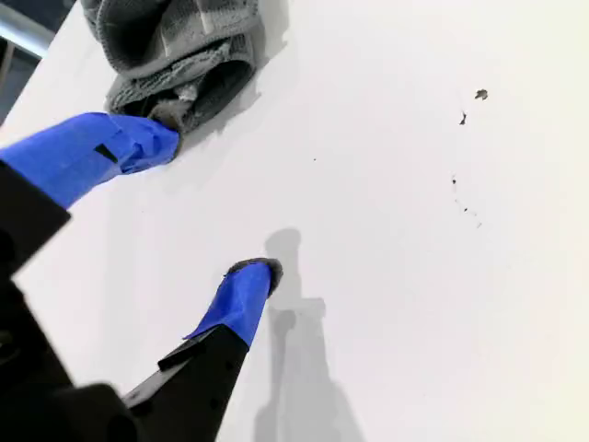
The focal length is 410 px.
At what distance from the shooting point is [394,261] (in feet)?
0.444

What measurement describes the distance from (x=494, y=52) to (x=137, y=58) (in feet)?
0.527

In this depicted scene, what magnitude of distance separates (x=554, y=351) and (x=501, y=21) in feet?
0.319

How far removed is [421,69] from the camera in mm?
144

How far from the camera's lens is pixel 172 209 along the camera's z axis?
0.233m

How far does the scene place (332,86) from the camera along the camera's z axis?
171 mm

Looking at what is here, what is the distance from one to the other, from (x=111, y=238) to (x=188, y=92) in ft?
0.398

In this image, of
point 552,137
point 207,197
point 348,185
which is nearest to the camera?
point 552,137

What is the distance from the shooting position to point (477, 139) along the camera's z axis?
0.127m

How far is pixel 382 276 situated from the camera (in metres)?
0.137

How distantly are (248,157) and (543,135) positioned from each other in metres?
0.123

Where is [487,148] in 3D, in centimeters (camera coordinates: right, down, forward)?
(5.6, -2.1, 12.5)

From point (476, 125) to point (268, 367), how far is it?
113 mm

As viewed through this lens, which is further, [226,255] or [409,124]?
[226,255]

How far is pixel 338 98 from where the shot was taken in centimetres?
16.7

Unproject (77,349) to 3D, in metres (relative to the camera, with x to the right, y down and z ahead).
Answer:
(-0.140, 0.082, 0.266)

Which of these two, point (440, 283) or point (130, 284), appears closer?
point (440, 283)

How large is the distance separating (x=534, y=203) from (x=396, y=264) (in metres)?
0.043

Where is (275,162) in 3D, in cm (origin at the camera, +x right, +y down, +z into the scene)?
(-1.0, -2.6, 18.4)

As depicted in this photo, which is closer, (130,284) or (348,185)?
(348,185)

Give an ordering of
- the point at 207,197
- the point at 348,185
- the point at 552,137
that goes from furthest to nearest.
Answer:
the point at 207,197, the point at 348,185, the point at 552,137

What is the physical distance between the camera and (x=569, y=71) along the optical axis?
0.380ft

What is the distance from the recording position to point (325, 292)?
0.151m
